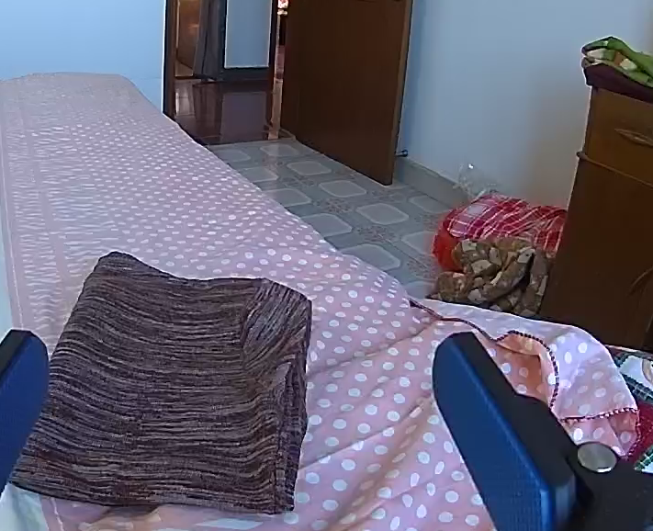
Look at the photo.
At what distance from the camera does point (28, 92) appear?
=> About 1.18m.
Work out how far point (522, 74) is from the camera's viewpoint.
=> About 1.87m.
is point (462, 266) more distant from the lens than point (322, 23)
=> No.
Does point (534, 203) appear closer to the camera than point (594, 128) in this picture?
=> No.
